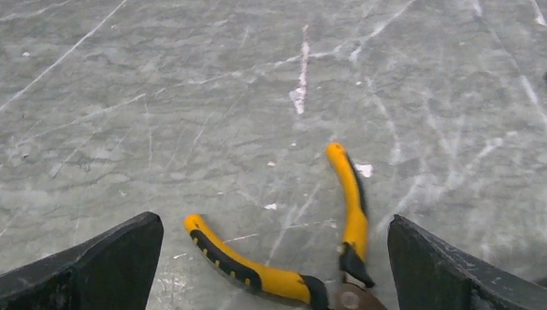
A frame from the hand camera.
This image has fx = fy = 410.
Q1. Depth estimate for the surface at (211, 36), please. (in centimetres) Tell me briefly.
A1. From the viewpoint of this photo, the surface at (211, 36) is 35.8 cm away.

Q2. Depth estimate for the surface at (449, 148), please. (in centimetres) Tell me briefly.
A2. From the viewpoint of this photo, the surface at (449, 148) is 28.8 cm away.

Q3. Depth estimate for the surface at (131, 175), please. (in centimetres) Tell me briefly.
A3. From the viewpoint of this photo, the surface at (131, 175) is 27.4 cm away.

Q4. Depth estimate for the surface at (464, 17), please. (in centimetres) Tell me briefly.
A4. From the viewpoint of this photo, the surface at (464, 17) is 37.8 cm away.

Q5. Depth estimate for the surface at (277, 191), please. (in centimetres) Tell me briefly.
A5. From the viewpoint of this photo, the surface at (277, 191) is 26.7 cm away.

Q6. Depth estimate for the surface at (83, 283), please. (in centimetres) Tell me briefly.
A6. From the viewpoint of this photo, the surface at (83, 283) is 9.3 cm away.

